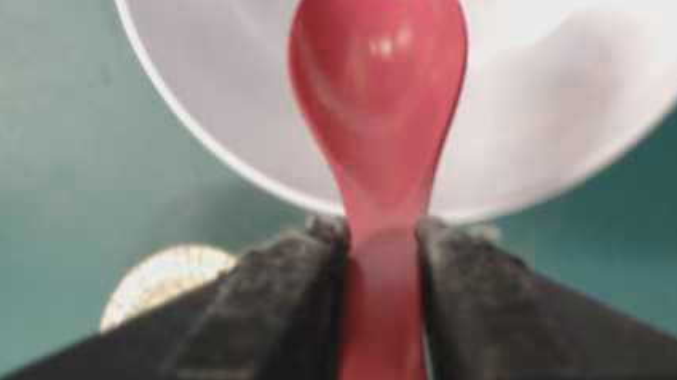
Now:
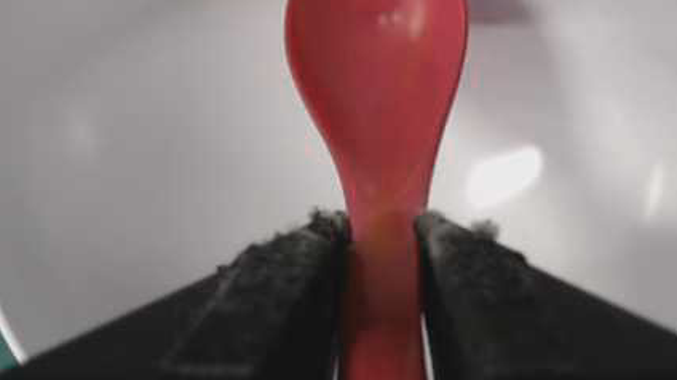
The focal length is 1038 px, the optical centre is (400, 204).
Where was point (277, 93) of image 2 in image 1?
out of view
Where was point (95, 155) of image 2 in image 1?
out of view
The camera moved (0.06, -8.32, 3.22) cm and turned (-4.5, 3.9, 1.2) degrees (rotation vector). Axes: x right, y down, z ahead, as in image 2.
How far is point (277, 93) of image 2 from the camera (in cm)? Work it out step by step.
In image 1: out of view, so can't triangulate
Depth by eye ≈ 25.0 cm
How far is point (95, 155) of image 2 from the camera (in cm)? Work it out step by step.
In image 1: out of view, so can't triangulate
Depth by eye ≈ 23.1 cm
